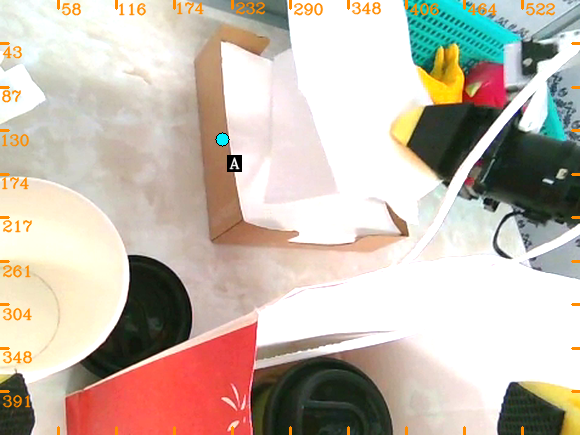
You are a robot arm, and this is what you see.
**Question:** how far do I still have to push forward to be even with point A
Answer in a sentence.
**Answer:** The approach-axis offset between the TCP and point A is 35.6 cm.

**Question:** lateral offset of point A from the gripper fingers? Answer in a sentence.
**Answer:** To be in line with point A, the fingertips should slide 3.9 cm left.

